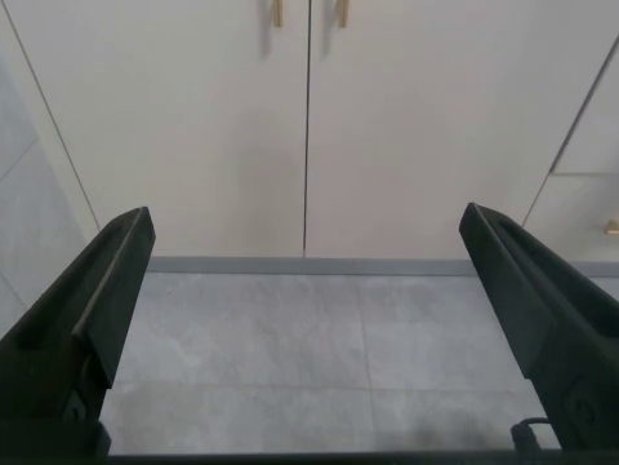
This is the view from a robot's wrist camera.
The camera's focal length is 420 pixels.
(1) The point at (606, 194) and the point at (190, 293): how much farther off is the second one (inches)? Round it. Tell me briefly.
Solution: The point at (190, 293) is 8 inches farther back.
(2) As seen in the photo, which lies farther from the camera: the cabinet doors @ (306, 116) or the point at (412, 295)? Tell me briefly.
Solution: The point at (412, 295) is further away.
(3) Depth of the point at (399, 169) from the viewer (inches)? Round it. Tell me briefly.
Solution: That's 29 inches.
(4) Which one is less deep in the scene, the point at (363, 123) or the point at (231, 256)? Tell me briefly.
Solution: The point at (363, 123) is the nearer one.
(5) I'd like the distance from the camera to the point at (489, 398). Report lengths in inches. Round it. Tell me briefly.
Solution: Estimated at 32 inches.
